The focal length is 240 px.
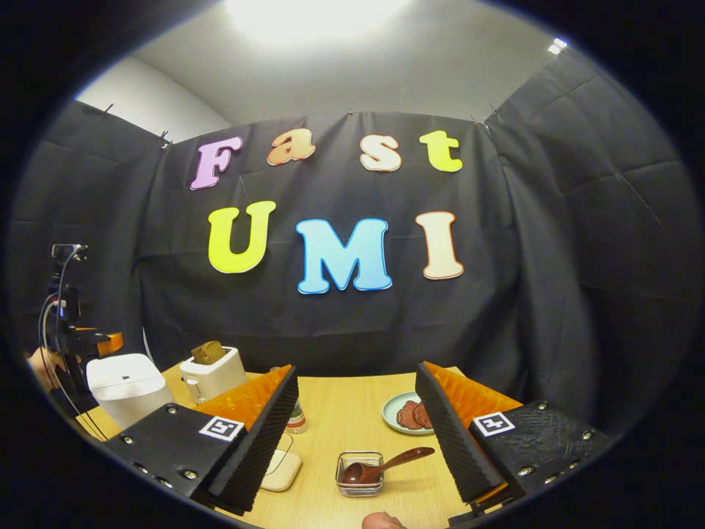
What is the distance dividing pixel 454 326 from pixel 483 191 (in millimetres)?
671

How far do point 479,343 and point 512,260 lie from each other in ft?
1.327

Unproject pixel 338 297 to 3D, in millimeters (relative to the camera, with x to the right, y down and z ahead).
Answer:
(-52, 142, 902)

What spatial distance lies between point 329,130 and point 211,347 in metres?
1.135

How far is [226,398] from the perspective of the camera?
0.290 feet

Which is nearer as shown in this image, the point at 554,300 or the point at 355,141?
the point at 554,300

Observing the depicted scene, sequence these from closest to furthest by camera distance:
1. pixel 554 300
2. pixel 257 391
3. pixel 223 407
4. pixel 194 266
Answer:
pixel 223 407 < pixel 257 391 < pixel 554 300 < pixel 194 266

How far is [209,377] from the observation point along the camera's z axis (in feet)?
1.636

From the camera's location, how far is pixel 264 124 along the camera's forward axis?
98.8 cm

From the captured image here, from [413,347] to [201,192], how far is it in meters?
1.246

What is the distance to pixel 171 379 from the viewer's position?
25.11 inches

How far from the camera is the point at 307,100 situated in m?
1.979

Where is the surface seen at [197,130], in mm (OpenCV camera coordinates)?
(-1691, -1668, 1748)

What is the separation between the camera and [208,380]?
493 millimetres

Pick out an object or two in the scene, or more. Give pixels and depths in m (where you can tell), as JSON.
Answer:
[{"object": "cooker", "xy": [128, 386]}, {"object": "wooden table", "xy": [352, 419], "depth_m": 0.508}, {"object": "white dish", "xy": [279, 470]}, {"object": "small clear chopstick holder", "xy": [360, 481]}, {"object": "wooden spoon", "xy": [389, 463]}]

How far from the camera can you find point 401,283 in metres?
0.887

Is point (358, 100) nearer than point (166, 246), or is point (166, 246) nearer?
point (166, 246)

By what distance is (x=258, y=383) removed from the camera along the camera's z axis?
0.366 feet
